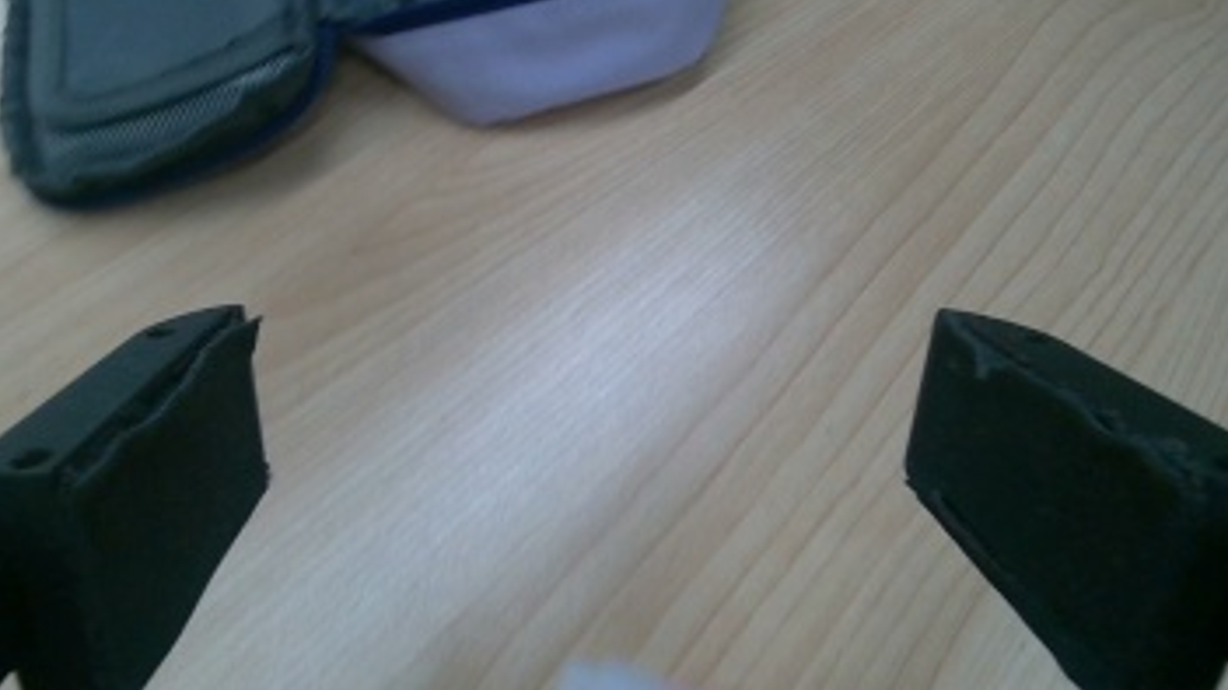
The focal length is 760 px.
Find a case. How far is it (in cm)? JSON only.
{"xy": [176, 33], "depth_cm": 22.0}
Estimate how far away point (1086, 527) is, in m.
0.069
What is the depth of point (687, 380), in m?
0.197
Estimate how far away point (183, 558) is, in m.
0.077
